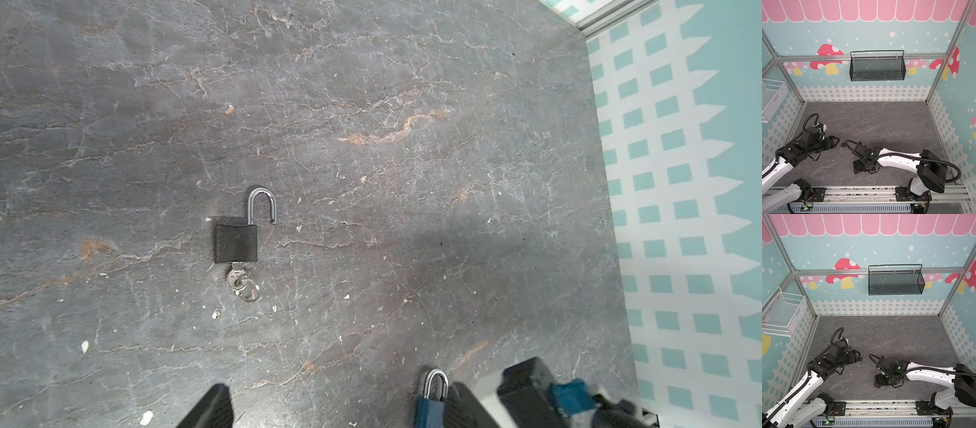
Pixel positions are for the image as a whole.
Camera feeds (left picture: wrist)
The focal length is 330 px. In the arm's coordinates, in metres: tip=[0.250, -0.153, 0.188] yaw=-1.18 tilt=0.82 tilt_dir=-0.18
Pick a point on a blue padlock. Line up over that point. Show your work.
Blue padlock: at (428, 416)
Going straight down, the gripper lands at: (211, 334)
Gap right in the image: about 0.205 m
Gap up in the image: about -0.085 m
Image right, in the arm's axes = (cos(yaw), sin(yaw)) = (cos(-1.18), sin(-1.18)) = (0.381, -0.925)
Image up, in the arm's axes = (-sin(yaw), cos(yaw)) = (0.925, 0.381)
Move = gap right * image right + gap up * image up = 0.205 * (0.381, -0.925) + (-0.085) * (0.925, 0.381) = (-0.001, -0.222) m
Goal = tip + move = (0.250, -0.153) + (-0.001, -0.222) = (0.249, -0.375) m
Distance to move = sqrt((-0.001)^2 + (-0.222)^2) = 0.222 m
Lined up to begin with (within 0.02 m)? 0.222 >= 0.02, so no
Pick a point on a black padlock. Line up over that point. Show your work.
Black padlock: at (236, 238)
Going straight down, the gripper lands at: (211, 334)
Gap right in the image: about 0.012 m
Gap up in the image: about 0.068 m
Image right, in the arm's axes = (cos(yaw), sin(yaw)) = (cos(-1.18), sin(-1.18)) = (0.381, -0.925)
Image up, in the arm's axes = (-sin(yaw), cos(yaw)) = (0.925, 0.381)
Move = gap right * image right + gap up * image up = 0.012 * (0.381, -0.925) + 0.068 * (0.925, 0.381) = (0.067, 0.015) m
Goal = tip + move = (0.250, -0.153) + (0.067, 0.015) = (0.317, -0.138) m
Distance to move = sqrt(0.067^2 + 0.015^2) = 0.069 m
Lined up to begin with (within 0.02 m)? 0.069 >= 0.02, so no
